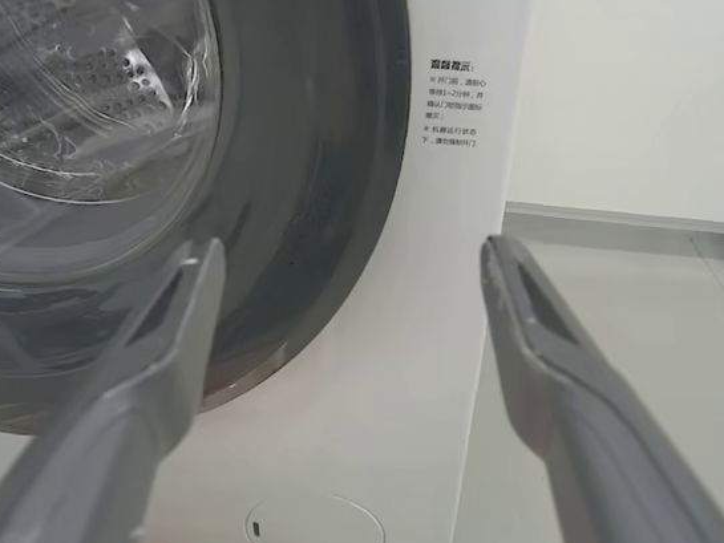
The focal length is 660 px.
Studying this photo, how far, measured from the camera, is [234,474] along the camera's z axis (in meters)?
0.493

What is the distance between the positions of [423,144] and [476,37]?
0.196 feet

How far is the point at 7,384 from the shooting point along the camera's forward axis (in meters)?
0.413

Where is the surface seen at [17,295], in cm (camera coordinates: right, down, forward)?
(-20.9, 1.4, 40.5)

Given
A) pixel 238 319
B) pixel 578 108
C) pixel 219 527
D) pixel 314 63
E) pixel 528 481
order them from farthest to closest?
pixel 578 108, pixel 528 481, pixel 219 527, pixel 238 319, pixel 314 63

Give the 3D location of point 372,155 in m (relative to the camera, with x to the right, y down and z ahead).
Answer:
(0.006, -0.059, 0.330)

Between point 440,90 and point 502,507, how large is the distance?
1.549ft

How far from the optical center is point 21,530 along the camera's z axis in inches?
2.51

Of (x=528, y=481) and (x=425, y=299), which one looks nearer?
(x=425, y=299)

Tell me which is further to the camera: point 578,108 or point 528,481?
point 578,108

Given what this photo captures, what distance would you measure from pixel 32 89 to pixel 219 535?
0.357 metres

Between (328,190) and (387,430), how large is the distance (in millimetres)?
198

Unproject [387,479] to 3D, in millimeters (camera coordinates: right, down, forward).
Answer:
(19, 153, 490)

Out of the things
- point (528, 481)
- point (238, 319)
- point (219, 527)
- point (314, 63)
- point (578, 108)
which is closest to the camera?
point (314, 63)

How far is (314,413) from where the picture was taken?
1.497 feet

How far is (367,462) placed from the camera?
0.481 metres

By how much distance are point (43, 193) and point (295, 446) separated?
0.784ft

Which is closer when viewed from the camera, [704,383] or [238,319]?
[238,319]

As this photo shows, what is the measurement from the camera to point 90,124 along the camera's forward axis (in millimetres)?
400

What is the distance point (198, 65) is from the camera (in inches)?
13.75

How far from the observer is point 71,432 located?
75 millimetres

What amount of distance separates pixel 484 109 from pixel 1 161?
300 mm

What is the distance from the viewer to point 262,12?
0.306 m
